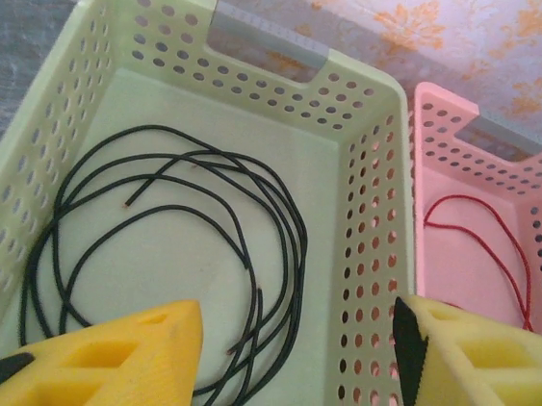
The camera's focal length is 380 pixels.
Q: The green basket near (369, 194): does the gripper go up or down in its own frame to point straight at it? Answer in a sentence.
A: In gripper coordinates, the vertical direction toward the green basket near (369, 194) is down.
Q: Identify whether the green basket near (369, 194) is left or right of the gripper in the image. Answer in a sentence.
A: Relative to my fingers, the green basket near (369, 194) is on my right.
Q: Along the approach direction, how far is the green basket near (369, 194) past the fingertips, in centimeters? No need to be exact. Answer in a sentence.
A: The green basket near (369, 194) lies ahead of the gripper tips, along the gripper axis, by 17 centimeters.
